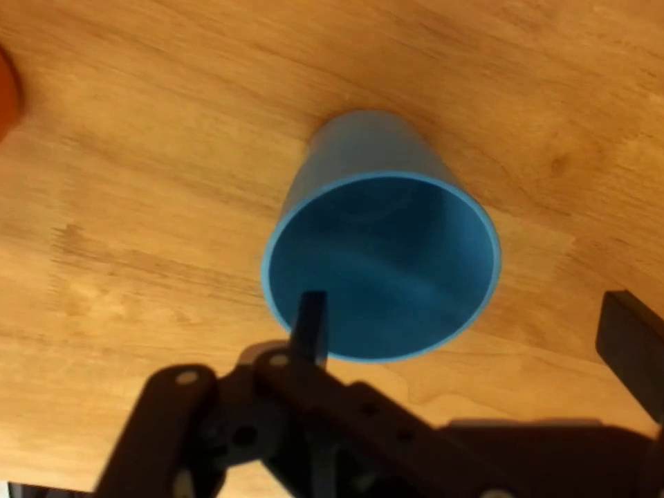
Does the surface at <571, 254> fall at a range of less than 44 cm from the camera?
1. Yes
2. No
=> 1
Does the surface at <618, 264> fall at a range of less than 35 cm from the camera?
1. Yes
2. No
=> 1
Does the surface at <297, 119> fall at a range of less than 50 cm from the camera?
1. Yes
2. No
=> 1
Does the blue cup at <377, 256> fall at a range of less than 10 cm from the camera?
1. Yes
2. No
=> 2
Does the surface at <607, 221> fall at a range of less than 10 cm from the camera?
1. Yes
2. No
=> 2
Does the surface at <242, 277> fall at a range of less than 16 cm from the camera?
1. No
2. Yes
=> 1
